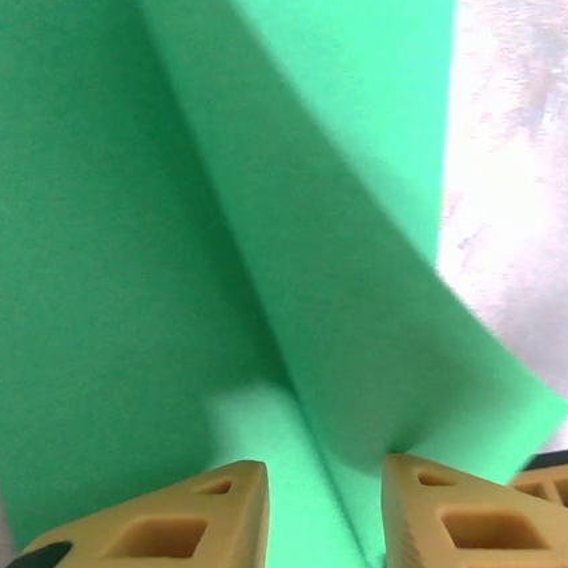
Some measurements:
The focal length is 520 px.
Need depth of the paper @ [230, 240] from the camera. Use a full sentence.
The z-distance from the camera to the paper @ [230, 240] is 3.6 inches.
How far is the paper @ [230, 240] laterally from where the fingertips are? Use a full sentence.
Compared with the fingertips, the paper @ [230, 240] sits off to the side by 0.6 inches to the left.
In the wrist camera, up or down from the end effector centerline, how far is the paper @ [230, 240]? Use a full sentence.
Looking through the wrist camera, the vertical separation between the gripper's forward line and the paper @ [230, 240] is 1.6 inches up.
